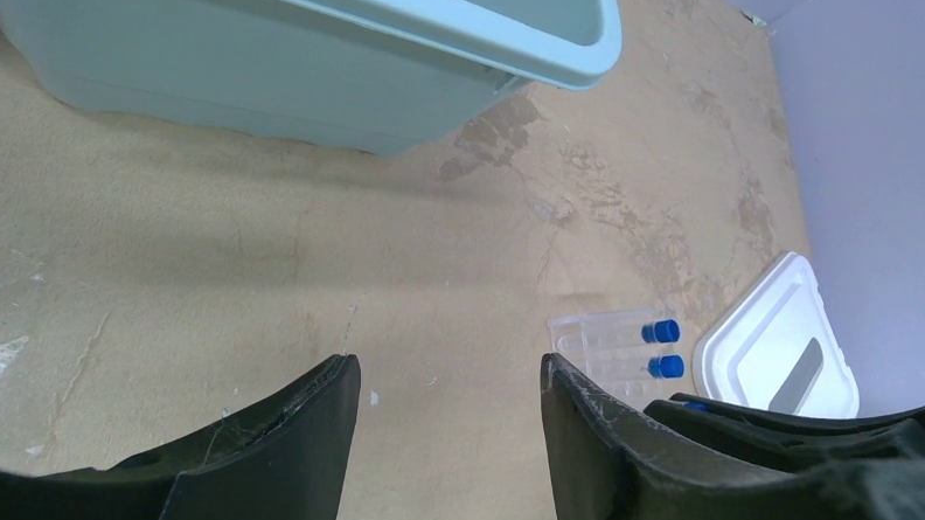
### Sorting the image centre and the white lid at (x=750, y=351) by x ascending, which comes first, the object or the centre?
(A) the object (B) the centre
(B) the centre

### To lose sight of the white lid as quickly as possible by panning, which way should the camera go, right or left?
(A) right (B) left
(B) left

